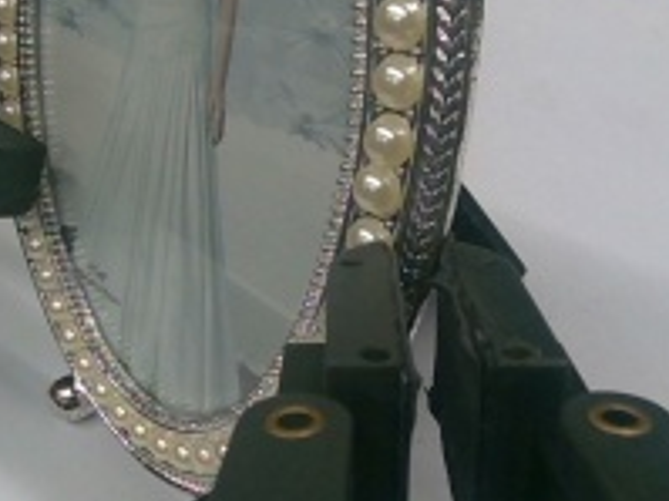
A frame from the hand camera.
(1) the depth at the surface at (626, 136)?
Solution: roughly 269 mm
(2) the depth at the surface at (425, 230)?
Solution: roughly 98 mm
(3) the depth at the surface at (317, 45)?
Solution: roughly 108 mm
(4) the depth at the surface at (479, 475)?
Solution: roughly 76 mm
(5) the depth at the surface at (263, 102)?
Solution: roughly 123 mm
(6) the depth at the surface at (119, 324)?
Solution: roughly 171 mm
